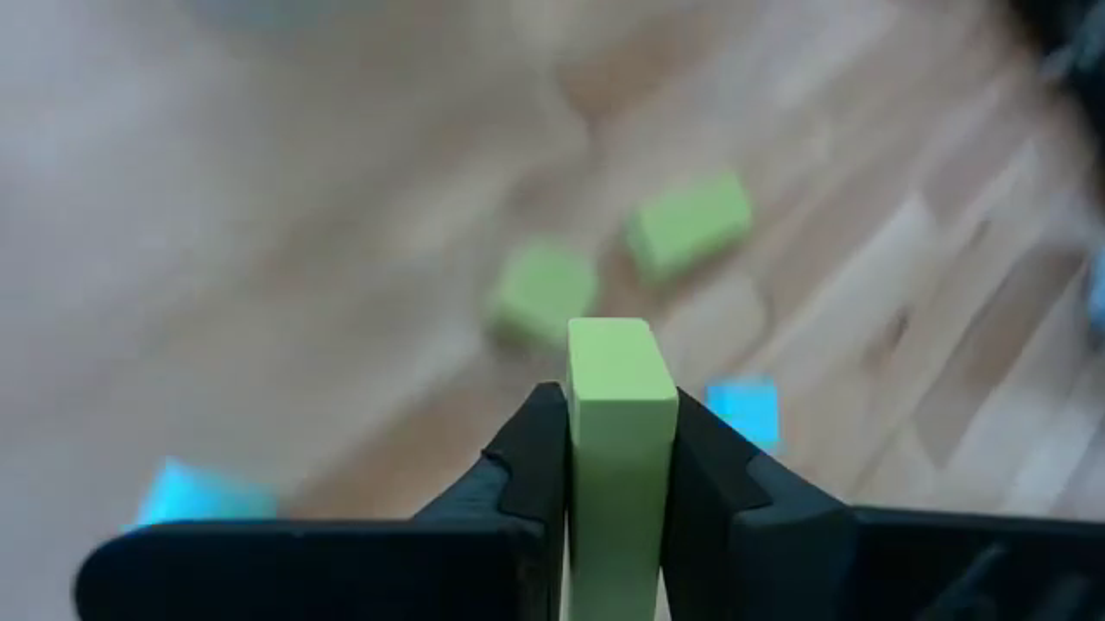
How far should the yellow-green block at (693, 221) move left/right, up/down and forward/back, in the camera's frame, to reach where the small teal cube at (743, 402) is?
right: 2.3 cm, then down: 8.2 cm, then forward: 0.2 cm
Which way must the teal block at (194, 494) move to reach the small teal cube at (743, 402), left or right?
right
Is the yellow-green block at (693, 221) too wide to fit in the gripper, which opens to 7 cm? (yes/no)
no
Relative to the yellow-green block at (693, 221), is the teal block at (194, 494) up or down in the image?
down
